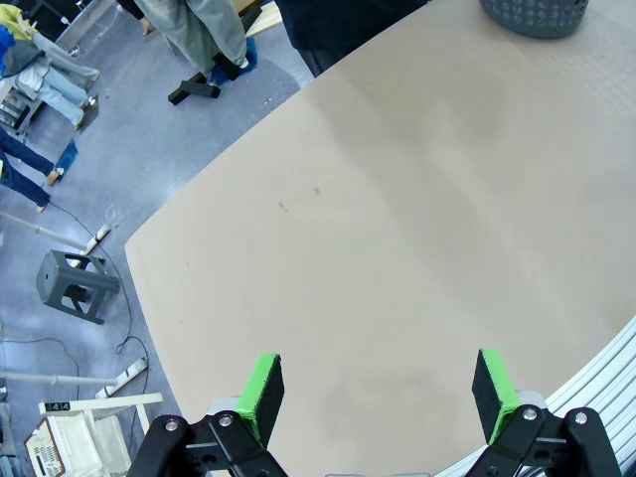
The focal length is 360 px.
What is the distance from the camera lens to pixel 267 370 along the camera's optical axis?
4.68 inches

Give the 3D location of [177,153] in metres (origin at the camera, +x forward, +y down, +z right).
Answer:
(1.949, -0.524, -0.818)

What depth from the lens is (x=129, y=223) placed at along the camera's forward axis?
195.7 centimetres

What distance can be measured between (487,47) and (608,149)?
247 mm

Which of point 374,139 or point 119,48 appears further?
point 119,48

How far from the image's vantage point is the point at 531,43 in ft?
1.444

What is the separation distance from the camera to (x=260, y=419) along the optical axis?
0.335 ft

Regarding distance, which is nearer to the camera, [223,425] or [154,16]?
[223,425]

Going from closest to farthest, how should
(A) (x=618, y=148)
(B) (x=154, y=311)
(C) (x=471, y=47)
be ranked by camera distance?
(A) (x=618, y=148) → (C) (x=471, y=47) → (B) (x=154, y=311)

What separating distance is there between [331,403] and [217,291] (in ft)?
0.783

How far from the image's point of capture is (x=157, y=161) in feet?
6.579

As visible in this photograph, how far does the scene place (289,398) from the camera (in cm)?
44.4

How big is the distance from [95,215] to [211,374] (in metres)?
2.162

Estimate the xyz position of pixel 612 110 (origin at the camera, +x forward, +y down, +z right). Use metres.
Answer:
(0.367, -0.192, 0.427)

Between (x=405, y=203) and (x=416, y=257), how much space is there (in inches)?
2.92

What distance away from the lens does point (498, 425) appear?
8.8 cm

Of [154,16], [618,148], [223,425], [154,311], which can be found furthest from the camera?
[154,16]

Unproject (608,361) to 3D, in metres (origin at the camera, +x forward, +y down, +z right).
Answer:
(0.306, 0.138, 0.342)

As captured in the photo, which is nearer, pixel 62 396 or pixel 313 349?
pixel 313 349

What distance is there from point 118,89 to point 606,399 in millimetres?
3343

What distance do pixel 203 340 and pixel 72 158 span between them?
2.912 metres

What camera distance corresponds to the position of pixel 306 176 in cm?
52.4

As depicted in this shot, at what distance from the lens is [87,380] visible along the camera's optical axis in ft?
4.808
